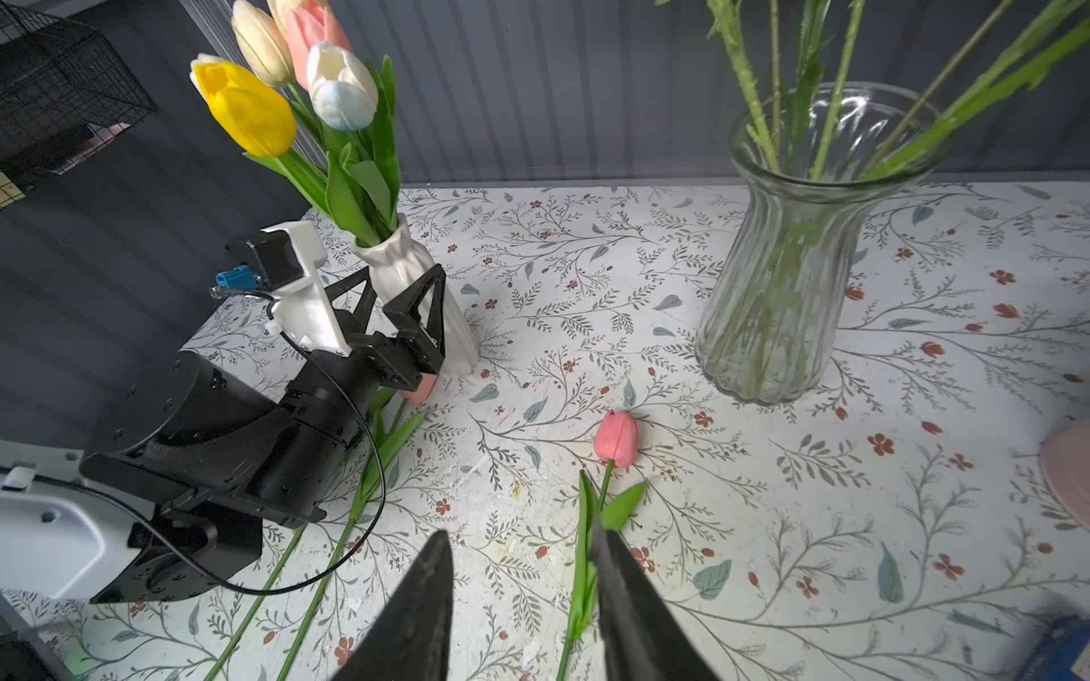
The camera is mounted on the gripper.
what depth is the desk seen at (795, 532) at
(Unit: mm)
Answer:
Close to 282 millimetres.
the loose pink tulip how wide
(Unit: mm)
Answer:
roughly 36 millimetres
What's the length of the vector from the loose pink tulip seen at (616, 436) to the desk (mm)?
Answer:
Around 142 millimetres.
